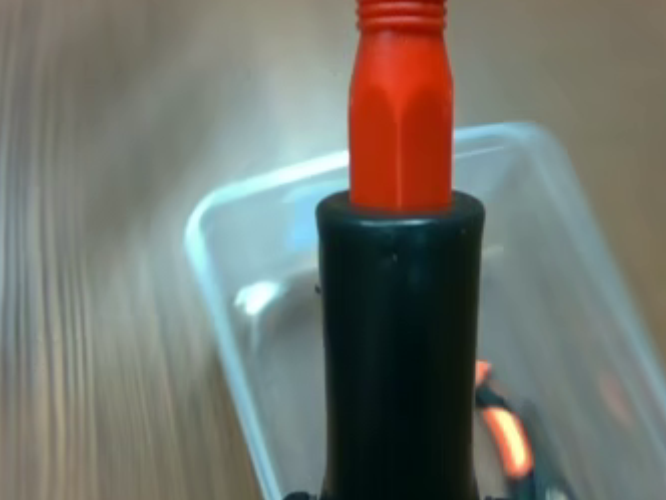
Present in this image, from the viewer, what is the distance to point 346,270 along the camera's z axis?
0.076 meters

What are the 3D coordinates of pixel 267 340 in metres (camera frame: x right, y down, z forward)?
(-0.035, 0.050, 0.366)

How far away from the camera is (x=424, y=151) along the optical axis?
0.078 meters

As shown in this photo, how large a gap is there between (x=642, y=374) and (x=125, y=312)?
12.08 inches

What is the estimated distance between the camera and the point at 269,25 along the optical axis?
1.456 feet

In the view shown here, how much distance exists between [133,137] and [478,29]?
24.7 cm

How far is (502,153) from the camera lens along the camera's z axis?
1.408 feet

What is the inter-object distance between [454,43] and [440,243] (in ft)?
1.363

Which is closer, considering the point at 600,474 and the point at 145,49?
the point at 600,474

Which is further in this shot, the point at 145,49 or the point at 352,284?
the point at 145,49

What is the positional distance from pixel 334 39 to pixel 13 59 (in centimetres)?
19.5

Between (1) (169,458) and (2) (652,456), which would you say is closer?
(1) (169,458)

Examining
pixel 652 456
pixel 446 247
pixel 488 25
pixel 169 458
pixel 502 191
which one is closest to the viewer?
pixel 446 247

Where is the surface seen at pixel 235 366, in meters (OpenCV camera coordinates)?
(-0.052, 0.064, 0.359)

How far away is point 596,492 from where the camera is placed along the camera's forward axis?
1.154 feet

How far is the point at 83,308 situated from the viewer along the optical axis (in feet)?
1.187

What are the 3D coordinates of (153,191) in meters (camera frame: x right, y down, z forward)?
(-0.102, -0.033, 0.391)

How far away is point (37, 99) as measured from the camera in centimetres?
40.4

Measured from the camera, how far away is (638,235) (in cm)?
41.8

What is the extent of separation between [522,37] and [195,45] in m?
0.227

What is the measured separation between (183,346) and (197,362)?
1.2 cm

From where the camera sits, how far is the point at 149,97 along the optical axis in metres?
0.413

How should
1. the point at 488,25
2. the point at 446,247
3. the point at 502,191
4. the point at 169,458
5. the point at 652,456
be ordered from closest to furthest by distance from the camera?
the point at 446,247 → the point at 169,458 → the point at 652,456 → the point at 502,191 → the point at 488,25
